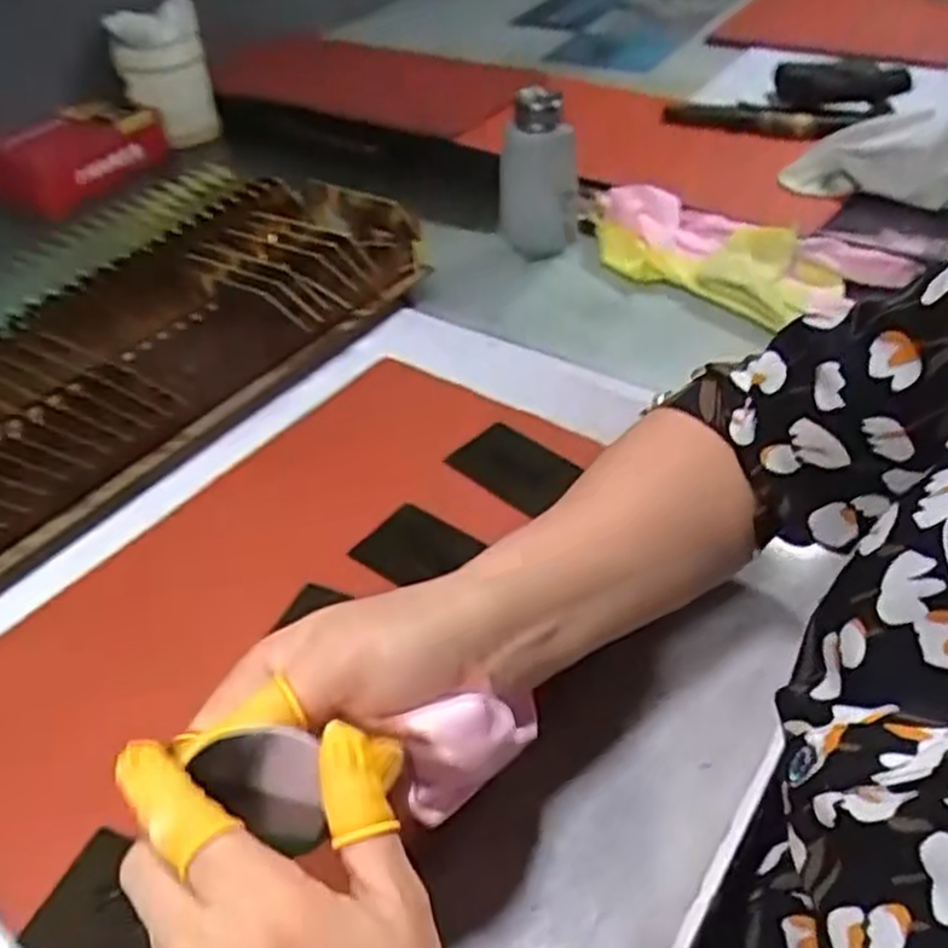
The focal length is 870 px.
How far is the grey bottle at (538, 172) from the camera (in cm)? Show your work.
Endpoints: (541, 86), (537, 260)
Physical size ≈ 14.2 cm
Size in pixels = √((541 - 537)² + (260 - 86)²) = 174 px
Depth = focal length × physical size / size in pixels = 870 × 14.2 / 174 = 71.0 cm
